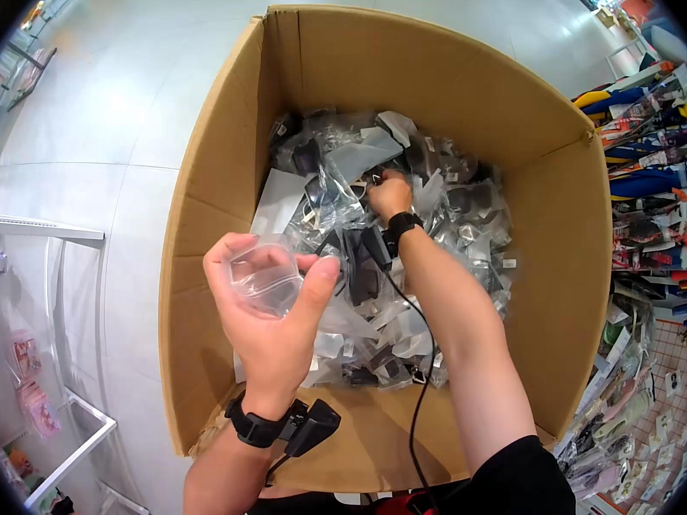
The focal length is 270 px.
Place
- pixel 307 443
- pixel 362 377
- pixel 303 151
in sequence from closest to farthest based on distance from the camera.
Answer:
pixel 307 443
pixel 303 151
pixel 362 377

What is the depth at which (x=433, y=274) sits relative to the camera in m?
0.30

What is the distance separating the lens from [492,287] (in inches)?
21.93

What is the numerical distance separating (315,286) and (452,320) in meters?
0.17

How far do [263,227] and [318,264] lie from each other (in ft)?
1.11

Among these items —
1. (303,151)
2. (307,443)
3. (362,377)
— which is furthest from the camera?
(362,377)

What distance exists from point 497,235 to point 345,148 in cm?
42.4

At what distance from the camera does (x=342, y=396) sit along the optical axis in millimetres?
508

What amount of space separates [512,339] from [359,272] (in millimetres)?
422

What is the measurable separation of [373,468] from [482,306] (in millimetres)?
277

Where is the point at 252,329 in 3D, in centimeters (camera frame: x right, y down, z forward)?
(-6.4, 5.0, 17.3)

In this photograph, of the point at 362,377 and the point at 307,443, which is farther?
the point at 362,377

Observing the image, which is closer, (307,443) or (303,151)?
(307,443)

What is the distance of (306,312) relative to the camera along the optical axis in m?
0.17

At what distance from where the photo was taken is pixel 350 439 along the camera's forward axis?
0.35 metres

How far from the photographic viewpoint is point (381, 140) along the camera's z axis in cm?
47.5

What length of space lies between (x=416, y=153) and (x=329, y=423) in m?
0.51

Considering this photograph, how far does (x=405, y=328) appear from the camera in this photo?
0.52 meters

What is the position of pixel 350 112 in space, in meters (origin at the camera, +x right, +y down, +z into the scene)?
(0.014, -0.305, 0.495)

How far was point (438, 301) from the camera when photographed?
0.29 meters

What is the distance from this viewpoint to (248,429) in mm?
175

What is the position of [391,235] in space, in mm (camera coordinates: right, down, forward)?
(74, -33, 399)
